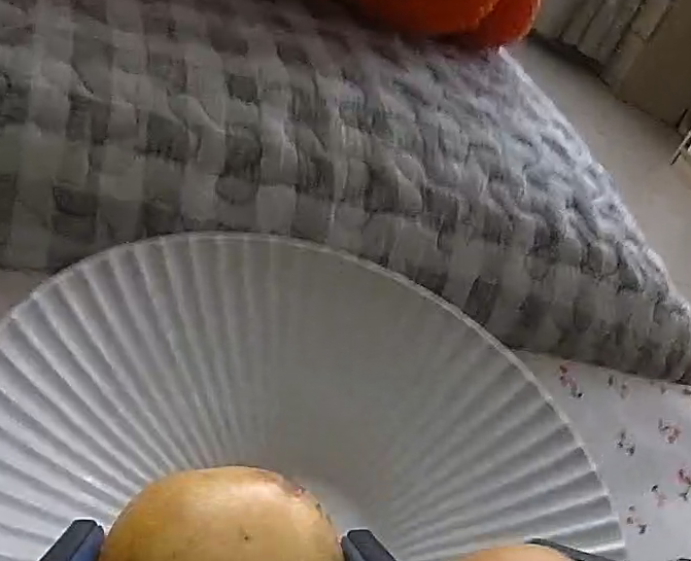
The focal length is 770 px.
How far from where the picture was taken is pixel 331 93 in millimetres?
327

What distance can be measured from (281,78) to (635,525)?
0.252 metres

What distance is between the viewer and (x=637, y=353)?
0.396m

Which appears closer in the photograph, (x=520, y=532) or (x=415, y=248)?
(x=520, y=532)

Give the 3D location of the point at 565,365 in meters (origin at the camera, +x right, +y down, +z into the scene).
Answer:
(0.108, 0.039, 0.362)

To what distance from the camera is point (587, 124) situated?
192.6cm

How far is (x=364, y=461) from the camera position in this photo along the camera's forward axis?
10.05 inches

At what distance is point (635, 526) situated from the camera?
12.62 inches

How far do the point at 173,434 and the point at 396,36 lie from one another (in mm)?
270

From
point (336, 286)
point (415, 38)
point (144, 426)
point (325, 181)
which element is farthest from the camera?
point (415, 38)

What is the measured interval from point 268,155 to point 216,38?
0.221 ft

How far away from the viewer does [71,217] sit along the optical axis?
0.261m

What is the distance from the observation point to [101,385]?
213 mm

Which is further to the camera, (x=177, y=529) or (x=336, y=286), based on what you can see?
(x=336, y=286)

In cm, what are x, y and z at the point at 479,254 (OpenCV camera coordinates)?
(6.0, -1.2, 33.8)

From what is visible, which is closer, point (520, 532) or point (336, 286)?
point (520, 532)

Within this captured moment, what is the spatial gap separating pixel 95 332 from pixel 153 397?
0.027 metres

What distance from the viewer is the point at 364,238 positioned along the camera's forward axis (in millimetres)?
311

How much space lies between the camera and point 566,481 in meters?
0.254

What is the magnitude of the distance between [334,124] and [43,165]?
120mm

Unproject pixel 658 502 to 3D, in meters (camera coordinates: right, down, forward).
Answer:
(0.155, 0.102, 0.340)

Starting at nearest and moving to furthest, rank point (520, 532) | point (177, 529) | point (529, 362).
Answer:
point (177, 529)
point (520, 532)
point (529, 362)

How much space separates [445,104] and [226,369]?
19.0cm
